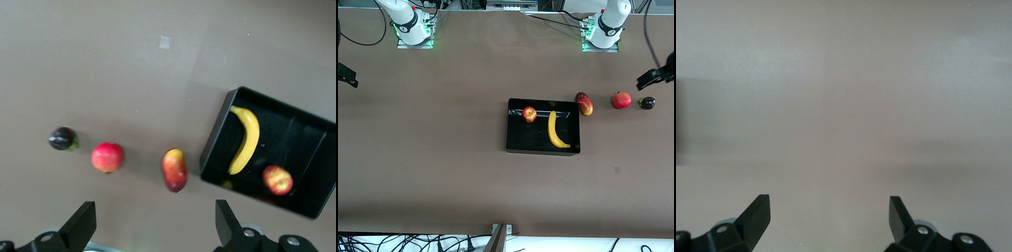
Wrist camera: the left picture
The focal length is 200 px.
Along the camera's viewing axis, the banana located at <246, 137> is 53 cm out.
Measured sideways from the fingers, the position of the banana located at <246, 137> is 21 cm to the right.
